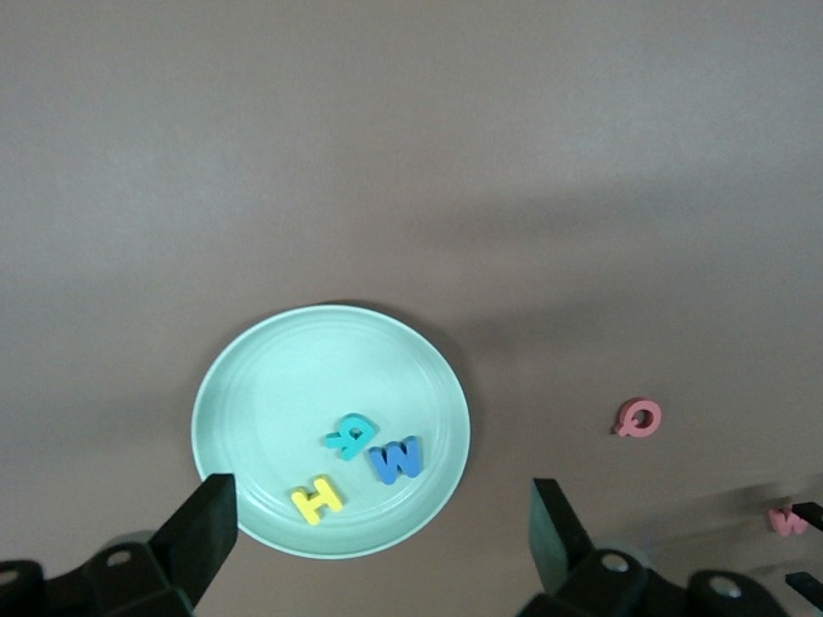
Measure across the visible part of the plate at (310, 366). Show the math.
Actual size ≈ 19.7 cm
Opposite edges: (254, 326), (410, 534)
Size in pixels = √((410 − 254)² + (534 − 326)²) = 260 px
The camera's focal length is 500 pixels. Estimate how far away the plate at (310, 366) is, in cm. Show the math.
Distance from the camera = focal length × actual size / size in pixels = 500 × 19.7 / 260 = 37.9 cm
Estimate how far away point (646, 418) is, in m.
0.411
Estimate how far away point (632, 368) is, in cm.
40.2
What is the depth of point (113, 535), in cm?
38.8
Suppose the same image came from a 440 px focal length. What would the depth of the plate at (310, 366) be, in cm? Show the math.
Distance from the camera = focal length × actual size / size in pixels = 440 × 19.7 / 260 = 33.3 cm
